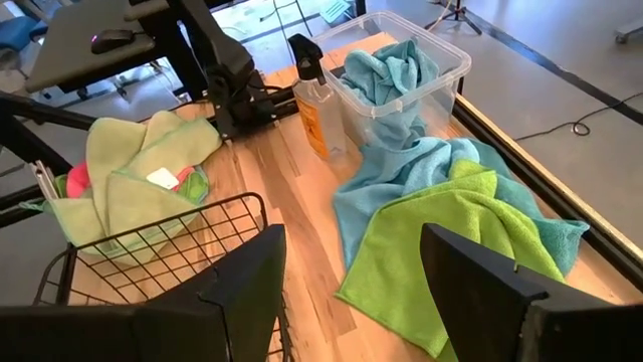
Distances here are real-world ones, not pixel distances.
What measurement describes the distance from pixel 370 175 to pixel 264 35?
266.6 cm

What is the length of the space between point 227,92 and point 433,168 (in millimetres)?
393

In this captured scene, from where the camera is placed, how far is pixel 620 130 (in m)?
1.555

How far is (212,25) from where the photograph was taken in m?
0.545

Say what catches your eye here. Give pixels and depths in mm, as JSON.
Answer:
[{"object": "spray bottle", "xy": [312, 96], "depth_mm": 497}]

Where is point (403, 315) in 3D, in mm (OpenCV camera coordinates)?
(94, 167, 403)

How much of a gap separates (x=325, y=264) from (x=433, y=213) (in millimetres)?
169

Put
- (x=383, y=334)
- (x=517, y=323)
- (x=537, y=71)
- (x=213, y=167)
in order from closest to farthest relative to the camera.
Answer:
(x=517, y=323), (x=383, y=334), (x=213, y=167), (x=537, y=71)

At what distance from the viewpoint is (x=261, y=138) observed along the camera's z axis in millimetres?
672

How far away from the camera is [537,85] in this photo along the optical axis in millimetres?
1856

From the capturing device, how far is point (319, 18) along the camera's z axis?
9.105 ft

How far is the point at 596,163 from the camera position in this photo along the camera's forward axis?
146.5 centimetres

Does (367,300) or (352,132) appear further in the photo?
(352,132)

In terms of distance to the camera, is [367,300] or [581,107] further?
[581,107]

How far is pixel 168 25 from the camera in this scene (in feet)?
2.992

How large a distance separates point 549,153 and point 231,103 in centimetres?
154.9

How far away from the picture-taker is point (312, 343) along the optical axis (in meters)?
0.407

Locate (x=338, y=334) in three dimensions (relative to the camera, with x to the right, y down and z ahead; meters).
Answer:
(0.013, 0.193, 0.408)
